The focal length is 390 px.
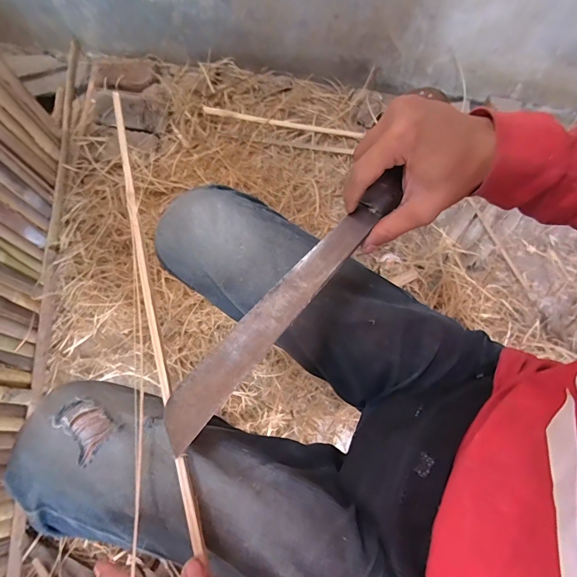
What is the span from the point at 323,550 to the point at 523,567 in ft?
0.559

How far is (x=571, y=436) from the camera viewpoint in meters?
0.322

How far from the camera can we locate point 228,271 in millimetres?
416

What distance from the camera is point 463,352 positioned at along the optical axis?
1.465 feet

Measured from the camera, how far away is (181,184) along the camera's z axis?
95.2cm

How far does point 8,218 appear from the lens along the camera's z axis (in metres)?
0.803

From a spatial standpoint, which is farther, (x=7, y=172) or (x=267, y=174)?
(x=267, y=174)

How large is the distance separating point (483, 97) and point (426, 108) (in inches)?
36.83

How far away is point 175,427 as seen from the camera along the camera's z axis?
13.73 inches

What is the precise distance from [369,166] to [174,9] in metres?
1.045

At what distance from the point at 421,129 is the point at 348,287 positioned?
18.4 centimetres

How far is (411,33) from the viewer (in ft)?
3.090

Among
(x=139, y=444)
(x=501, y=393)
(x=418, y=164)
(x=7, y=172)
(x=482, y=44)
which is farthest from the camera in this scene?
(x=482, y=44)

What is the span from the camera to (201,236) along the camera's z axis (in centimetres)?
41.5

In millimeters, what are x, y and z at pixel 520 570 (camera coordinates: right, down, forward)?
(185, 225, 308)

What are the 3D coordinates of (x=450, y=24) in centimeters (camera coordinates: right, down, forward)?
(38.5, -62.5, 89.7)

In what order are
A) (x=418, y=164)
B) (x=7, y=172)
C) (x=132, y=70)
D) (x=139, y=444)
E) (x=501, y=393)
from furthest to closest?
(x=132, y=70) > (x=7, y=172) > (x=501, y=393) > (x=139, y=444) > (x=418, y=164)

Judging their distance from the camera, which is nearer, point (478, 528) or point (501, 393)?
point (478, 528)

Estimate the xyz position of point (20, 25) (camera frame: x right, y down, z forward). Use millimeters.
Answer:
(-847, -835, 1245)

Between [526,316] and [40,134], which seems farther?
[40,134]

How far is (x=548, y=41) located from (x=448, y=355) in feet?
2.888

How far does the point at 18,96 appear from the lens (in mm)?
882

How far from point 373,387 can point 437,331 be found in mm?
102
